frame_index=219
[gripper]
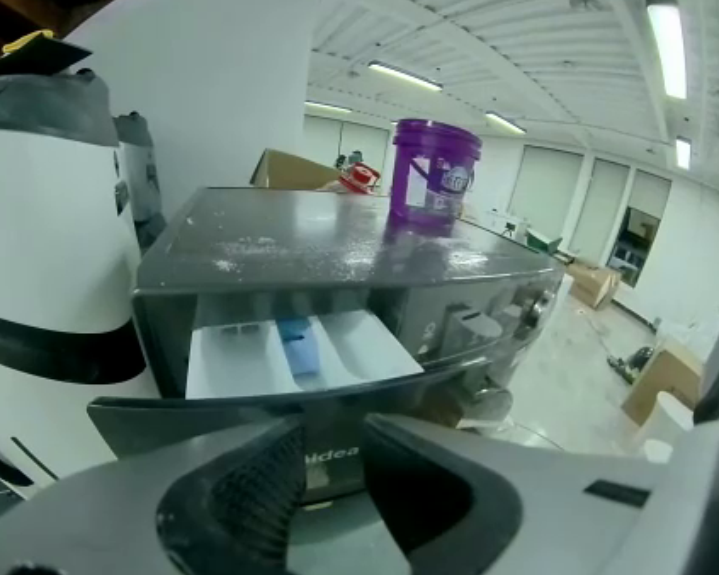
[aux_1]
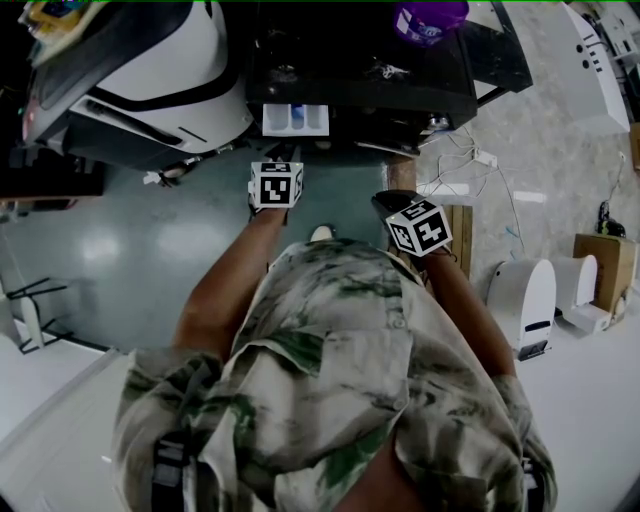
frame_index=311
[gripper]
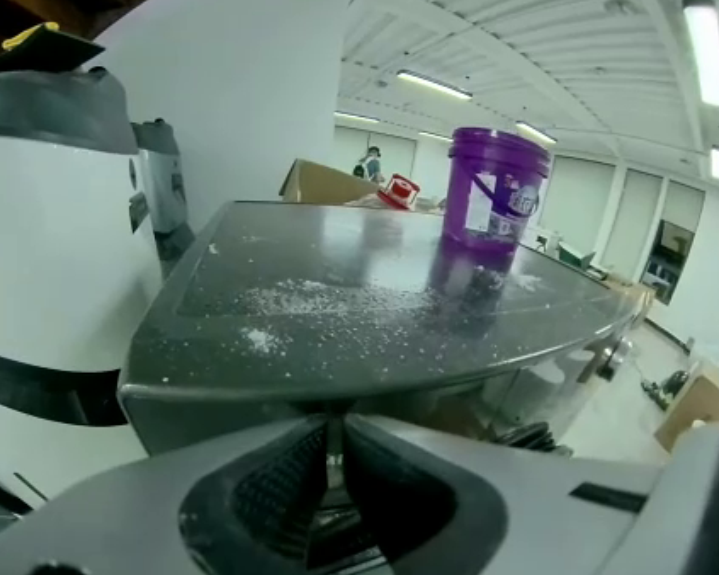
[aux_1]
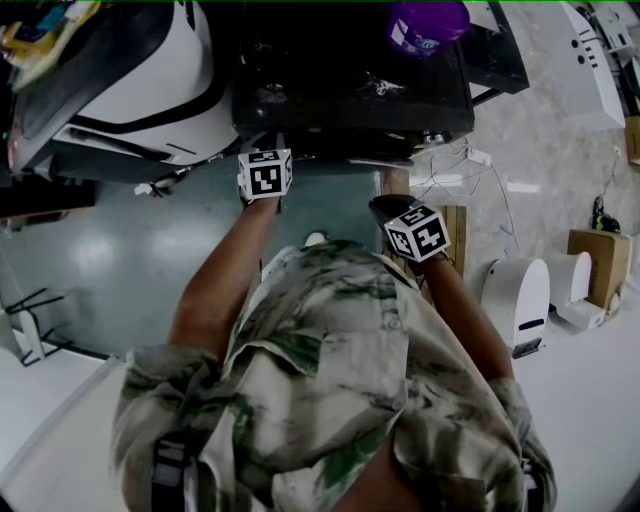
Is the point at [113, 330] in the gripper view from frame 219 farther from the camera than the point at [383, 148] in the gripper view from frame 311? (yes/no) no
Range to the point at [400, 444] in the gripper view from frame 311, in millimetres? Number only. 82
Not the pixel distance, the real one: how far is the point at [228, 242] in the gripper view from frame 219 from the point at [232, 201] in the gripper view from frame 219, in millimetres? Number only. 251
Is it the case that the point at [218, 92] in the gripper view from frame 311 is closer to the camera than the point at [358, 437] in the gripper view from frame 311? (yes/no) no
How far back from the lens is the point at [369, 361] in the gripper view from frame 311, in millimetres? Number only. 132
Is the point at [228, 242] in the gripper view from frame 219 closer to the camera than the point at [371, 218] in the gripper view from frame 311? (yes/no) yes
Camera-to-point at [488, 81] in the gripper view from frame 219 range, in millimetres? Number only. 3114
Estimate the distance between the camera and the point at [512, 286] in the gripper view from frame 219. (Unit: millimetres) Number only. 310
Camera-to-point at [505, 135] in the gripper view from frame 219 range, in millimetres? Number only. 5415
